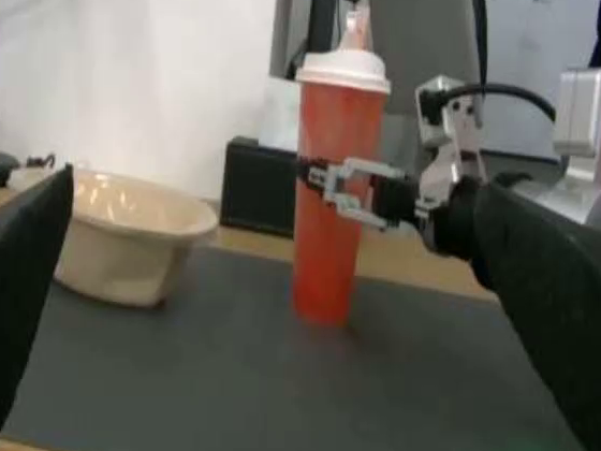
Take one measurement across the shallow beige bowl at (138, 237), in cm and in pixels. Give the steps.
True size ≈ 12.8 cm
Opposite edges: (124, 304), (150, 182)
Size in pixels = sqrt((150 - 124)^2 + (304 - 182)^2) = 125 px
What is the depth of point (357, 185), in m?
0.444
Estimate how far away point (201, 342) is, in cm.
43.4
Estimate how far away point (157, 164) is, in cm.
96.3
